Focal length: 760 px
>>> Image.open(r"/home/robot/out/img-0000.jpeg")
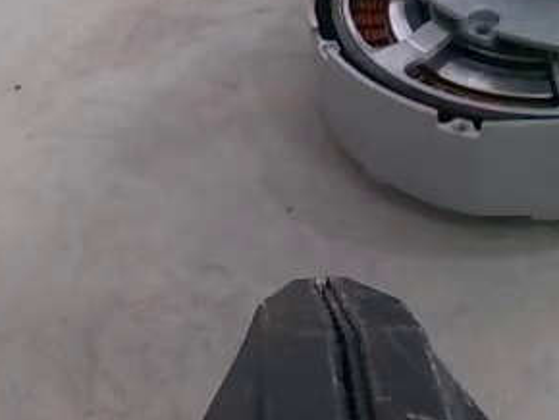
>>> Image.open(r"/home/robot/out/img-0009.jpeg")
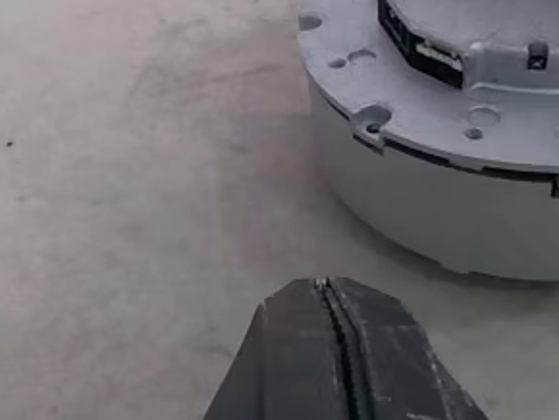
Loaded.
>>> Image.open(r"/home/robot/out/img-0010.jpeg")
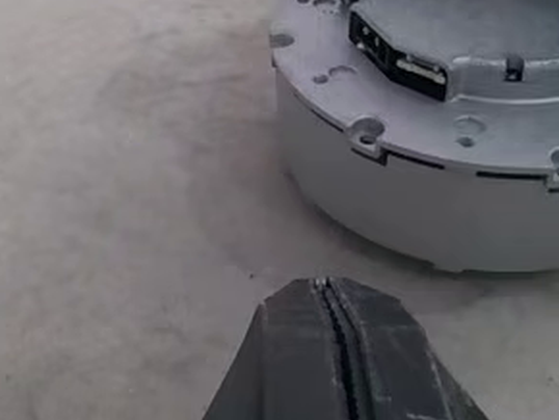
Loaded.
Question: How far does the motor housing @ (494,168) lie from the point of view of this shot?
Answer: approx. 12.5 centimeters

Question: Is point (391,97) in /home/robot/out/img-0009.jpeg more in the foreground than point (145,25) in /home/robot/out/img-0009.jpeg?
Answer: yes

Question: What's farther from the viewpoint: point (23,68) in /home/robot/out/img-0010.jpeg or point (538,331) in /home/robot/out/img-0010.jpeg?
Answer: point (23,68) in /home/robot/out/img-0010.jpeg

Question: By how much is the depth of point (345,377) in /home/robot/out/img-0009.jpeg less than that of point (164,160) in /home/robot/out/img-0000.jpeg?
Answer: 9.2 centimeters

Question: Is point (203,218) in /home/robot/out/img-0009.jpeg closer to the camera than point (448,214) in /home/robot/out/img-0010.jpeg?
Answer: no

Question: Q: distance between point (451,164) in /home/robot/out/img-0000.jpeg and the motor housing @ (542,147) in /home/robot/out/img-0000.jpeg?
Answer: approx. 1.5 centimeters

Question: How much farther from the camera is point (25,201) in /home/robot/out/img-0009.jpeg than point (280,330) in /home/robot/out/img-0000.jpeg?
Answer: 8.6 centimeters

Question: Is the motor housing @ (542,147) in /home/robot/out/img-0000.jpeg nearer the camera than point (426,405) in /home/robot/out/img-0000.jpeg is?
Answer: no

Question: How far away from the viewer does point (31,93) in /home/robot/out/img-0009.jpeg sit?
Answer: approx. 19.3 centimeters

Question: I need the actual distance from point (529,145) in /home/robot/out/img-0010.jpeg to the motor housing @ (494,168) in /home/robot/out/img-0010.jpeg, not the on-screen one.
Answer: approx. 0.9 centimeters

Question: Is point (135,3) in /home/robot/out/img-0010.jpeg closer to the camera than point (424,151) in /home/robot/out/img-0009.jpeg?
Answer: no

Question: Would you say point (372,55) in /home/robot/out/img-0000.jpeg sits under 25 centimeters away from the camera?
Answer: yes

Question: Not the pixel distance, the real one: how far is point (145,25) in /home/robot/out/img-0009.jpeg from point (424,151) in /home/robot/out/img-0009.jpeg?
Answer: approx. 11.7 centimeters

